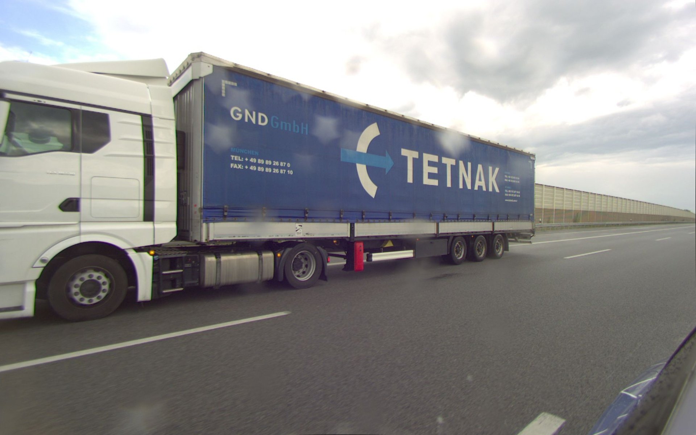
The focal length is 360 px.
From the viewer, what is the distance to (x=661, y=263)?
1141 centimetres

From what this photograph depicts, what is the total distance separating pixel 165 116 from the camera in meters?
5.70

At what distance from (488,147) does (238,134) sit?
29.6 feet

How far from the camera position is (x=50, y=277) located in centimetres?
476

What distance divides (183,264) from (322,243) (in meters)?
4.75

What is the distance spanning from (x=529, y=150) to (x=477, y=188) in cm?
426

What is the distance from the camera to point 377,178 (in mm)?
8739

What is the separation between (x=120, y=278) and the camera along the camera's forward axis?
525 centimetres

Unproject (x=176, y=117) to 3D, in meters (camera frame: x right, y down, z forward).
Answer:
(-2.71, -1.50, 5.84)

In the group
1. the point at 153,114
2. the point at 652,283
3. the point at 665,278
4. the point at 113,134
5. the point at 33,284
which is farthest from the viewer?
the point at 665,278

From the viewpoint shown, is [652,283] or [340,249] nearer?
[652,283]

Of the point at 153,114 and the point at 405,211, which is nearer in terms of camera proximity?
the point at 153,114

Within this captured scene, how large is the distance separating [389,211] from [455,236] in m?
3.04

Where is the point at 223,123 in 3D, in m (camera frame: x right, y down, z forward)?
(-2.14, -1.54, 6.43)

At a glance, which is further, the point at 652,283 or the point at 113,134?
the point at 652,283

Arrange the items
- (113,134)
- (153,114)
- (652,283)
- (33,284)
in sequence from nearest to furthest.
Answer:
(33,284) → (113,134) → (153,114) → (652,283)

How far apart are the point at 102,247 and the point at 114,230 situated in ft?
0.91

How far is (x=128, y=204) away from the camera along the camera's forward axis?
5.33 metres

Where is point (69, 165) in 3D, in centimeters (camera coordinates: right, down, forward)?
(-374, -63, 491)

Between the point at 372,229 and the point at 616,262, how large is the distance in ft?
29.1

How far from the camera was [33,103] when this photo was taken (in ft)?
16.3

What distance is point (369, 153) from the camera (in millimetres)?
8550

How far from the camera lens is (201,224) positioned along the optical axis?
19.9ft
